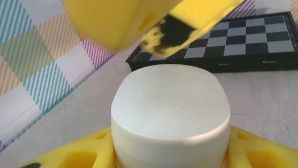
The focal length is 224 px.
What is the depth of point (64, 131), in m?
0.412
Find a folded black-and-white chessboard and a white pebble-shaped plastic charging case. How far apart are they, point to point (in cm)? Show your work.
Folded black-and-white chessboard: at (241, 47), depth ≈ 43.5 cm
White pebble-shaped plastic charging case: at (169, 128), depth ≈ 6.1 cm
Offset in the image plane ≈ 14.5 cm
Depth offset = 43.5 - 6.1 = 37.4 cm
Distance = sqrt(offset in the image plane^2 + depth offset^2) = sqrt(14.5^2 + 37.4^2) = 40.1 cm
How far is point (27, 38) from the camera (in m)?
0.471
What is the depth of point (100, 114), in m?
0.431
